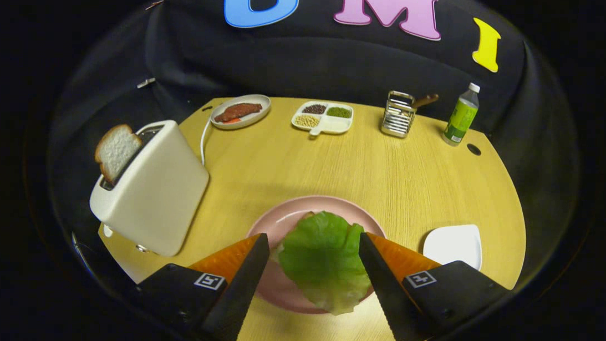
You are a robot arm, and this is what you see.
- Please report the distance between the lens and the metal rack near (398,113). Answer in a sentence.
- I'd estimate 38.6cm.
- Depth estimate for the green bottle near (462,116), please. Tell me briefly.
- Approximately 31.0cm.
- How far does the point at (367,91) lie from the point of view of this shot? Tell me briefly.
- Looks like 56.2cm.
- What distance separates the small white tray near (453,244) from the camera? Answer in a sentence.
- I'd estimate 19.9cm.
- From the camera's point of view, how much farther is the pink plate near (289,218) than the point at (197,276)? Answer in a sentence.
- Depth difference is 19.8cm.
